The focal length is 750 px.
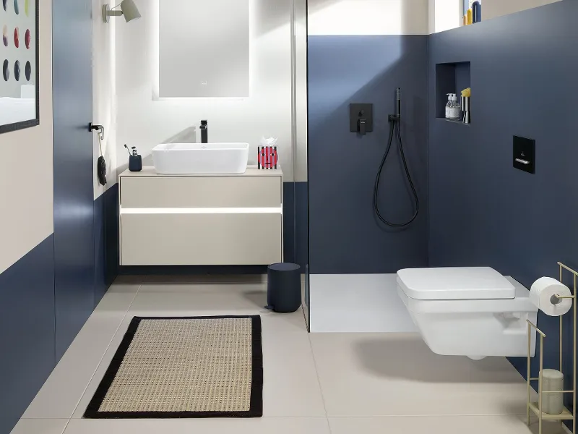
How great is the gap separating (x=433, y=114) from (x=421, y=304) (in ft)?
7.18

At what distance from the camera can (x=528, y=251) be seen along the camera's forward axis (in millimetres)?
3207

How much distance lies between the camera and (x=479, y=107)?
12.9 feet

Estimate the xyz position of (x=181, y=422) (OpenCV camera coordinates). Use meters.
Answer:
(-0.43, 0.81, 2.96)

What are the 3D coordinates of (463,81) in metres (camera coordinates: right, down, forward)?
(1.07, -0.83, 4.60)

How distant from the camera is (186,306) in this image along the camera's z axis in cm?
457

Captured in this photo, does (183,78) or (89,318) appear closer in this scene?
(89,318)

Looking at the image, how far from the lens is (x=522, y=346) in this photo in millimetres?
3168

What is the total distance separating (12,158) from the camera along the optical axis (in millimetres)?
2805

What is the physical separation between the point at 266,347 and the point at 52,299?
3.59 ft

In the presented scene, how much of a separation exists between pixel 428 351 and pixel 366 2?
2.52 m

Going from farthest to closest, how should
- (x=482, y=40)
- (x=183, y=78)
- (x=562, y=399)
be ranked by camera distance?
(x=183, y=78), (x=482, y=40), (x=562, y=399)

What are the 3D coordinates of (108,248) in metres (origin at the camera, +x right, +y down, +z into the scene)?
(-1.19, 0.21, 4.93)

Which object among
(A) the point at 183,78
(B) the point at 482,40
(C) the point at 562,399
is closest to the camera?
(C) the point at 562,399

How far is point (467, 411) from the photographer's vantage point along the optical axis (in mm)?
3031

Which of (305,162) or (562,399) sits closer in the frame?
(562,399)

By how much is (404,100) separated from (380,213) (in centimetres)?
80

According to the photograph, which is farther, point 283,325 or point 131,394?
point 283,325

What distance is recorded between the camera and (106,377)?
3385mm

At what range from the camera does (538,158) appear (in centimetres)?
309

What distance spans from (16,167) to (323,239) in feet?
9.14

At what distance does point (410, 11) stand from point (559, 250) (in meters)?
2.70

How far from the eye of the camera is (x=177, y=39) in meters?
5.10
